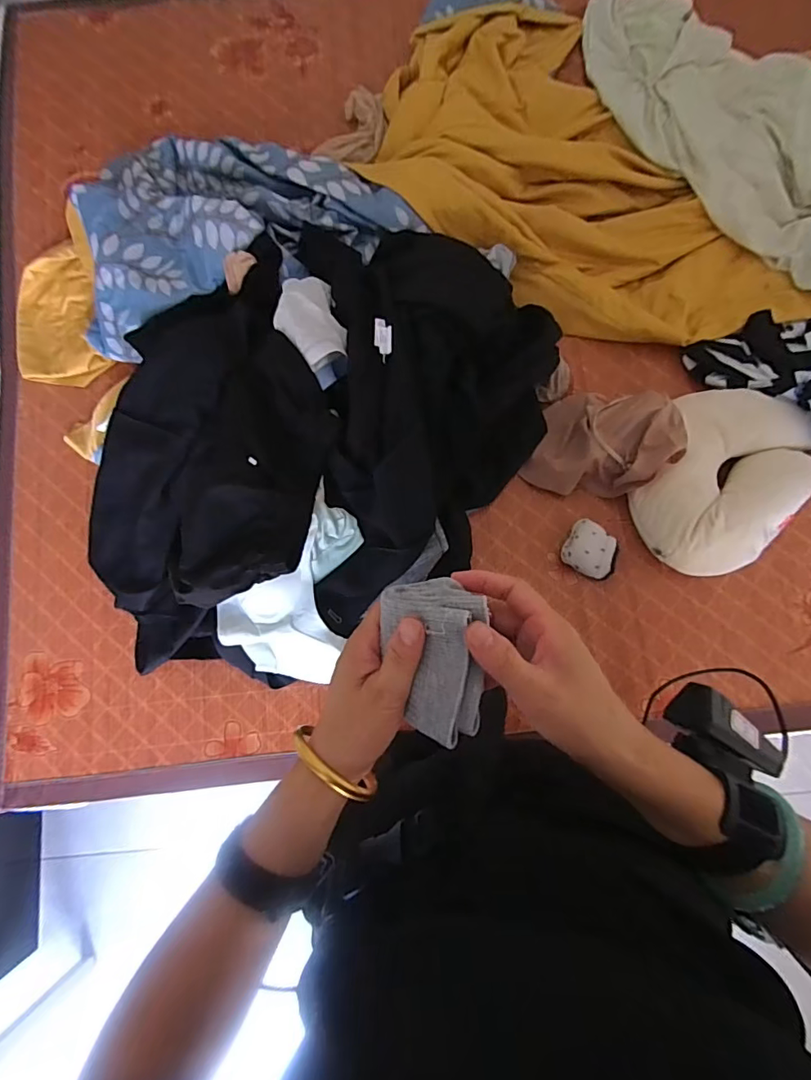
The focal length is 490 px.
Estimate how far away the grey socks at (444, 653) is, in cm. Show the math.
Edge pixels: (442, 578), (446, 749)
True span ≈ 10.1 cm
Apparent span = √((446 − 442)² + (749 − 578)²) = 171 px
Distance = focal length × true span / apparent span = 490 × 10.1 / 171 = 28.9 cm
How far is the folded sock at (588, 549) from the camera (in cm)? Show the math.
Edge pixels: (564, 540), (614, 567)
True span ≈ 9.1 cm
Apparent span = √((614 − 564)² + (567 − 540)²) = 57 px
Distance = focal length × true span / apparent span = 490 × 9.1 / 57 = 78.2 cm
